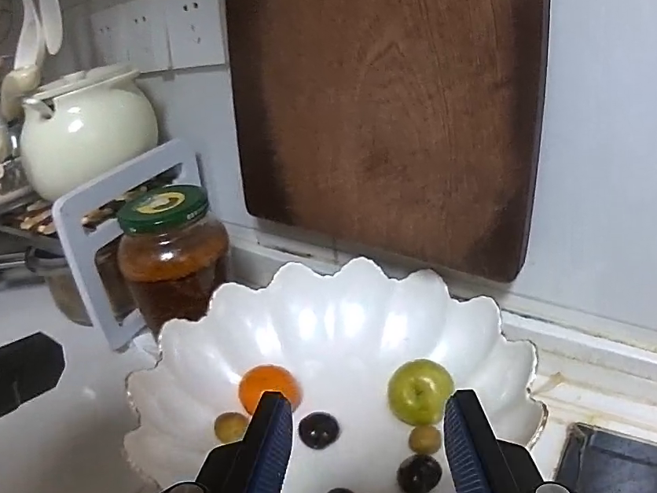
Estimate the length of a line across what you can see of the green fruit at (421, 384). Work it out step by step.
Real size ≈ 4.7 cm
Edge pixels: (404, 422), (432, 362)
Size in pixels = √((432 − 404)² + (422 − 362)²) = 66 px
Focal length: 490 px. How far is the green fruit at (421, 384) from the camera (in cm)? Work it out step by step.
Depth = focal length × real size / size in pixels = 490 × 4.7 / 66 = 34.9 cm
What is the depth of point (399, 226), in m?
0.374
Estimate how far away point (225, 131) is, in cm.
46.9
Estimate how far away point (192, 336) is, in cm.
36.9
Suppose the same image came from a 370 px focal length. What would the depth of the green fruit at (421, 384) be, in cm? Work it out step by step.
Depth = focal length × real size / size in pixels = 370 × 4.7 / 66 = 26.3 cm
